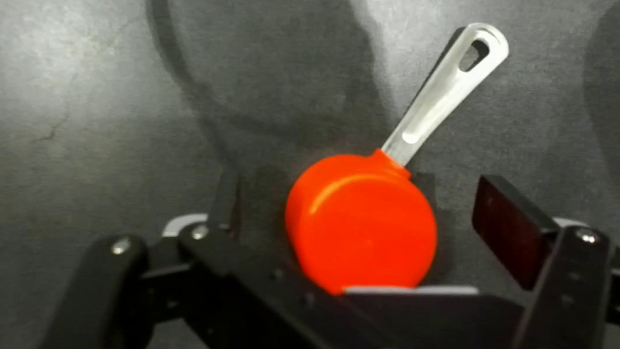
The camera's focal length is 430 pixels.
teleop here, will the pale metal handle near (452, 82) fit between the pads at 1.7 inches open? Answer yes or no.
yes
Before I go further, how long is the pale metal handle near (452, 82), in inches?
Around 2.7 inches, longest side.
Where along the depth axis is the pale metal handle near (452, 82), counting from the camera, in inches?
Somewhere near 7.1 inches.
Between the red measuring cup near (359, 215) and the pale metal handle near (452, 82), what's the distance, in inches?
I get 3.0 inches.
